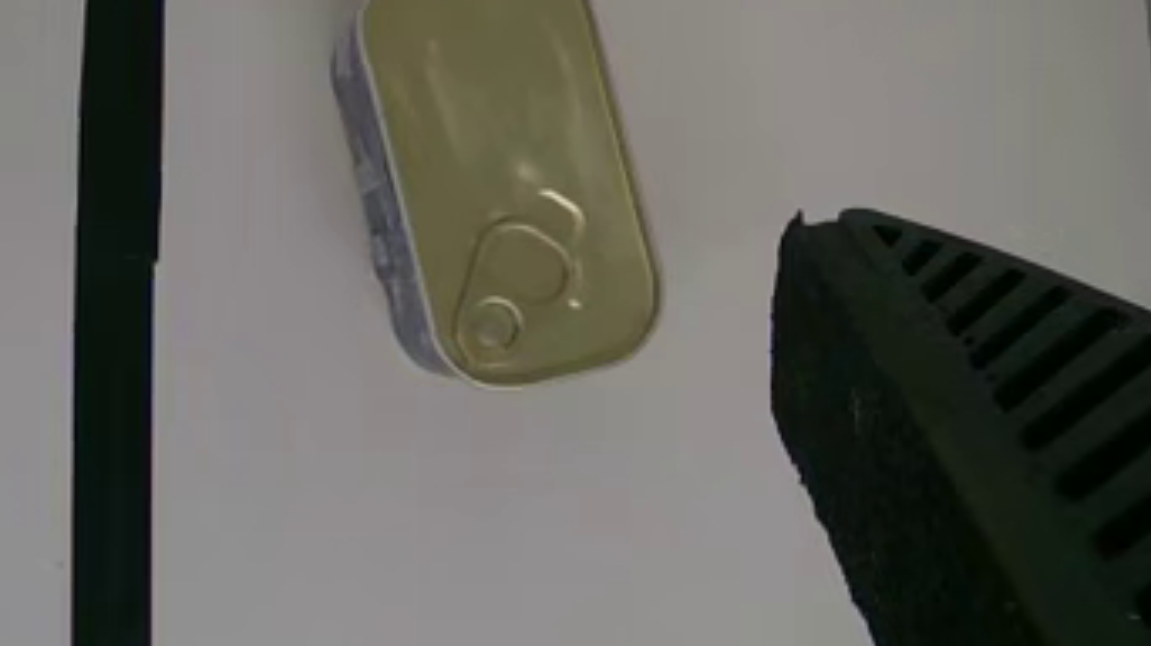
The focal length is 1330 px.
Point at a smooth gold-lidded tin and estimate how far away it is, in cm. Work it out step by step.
Pixel: (496, 180)
Opposite edges: (364, 197), (621, 131)
Apparent span = √((621 − 364)² + (197 − 131)²) = 265 px
True span ≈ 6.3 cm
Depth = focal length × true span / apparent span = 1330 × 6.3 / 265 = 31.6 cm
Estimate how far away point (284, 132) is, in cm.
33.4
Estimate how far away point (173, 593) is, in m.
0.310
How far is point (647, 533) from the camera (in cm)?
34.3
